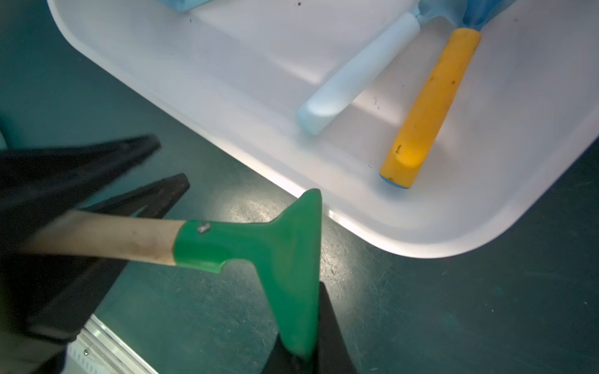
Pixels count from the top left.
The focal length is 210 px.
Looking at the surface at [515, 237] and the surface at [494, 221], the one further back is the surface at [515, 237].
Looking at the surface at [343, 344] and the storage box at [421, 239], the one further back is the storage box at [421, 239].
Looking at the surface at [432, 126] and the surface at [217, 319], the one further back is the surface at [217, 319].
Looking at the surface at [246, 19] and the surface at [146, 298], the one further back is the surface at [146, 298].
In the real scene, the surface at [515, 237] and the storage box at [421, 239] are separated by 11.2 cm, point to point.
